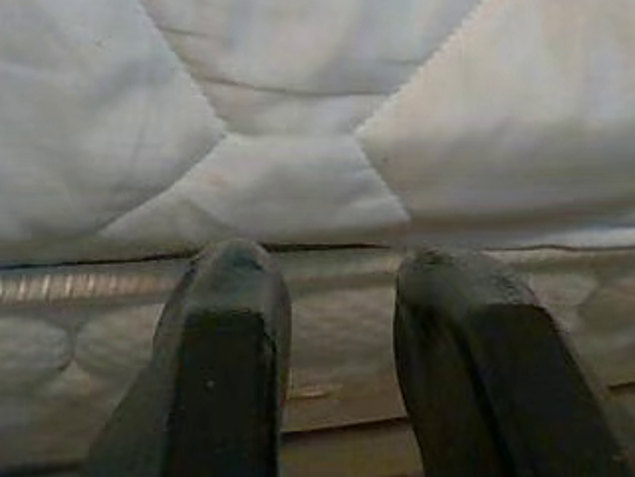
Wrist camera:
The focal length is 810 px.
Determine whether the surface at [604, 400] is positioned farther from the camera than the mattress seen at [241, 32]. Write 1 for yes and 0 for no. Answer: 0
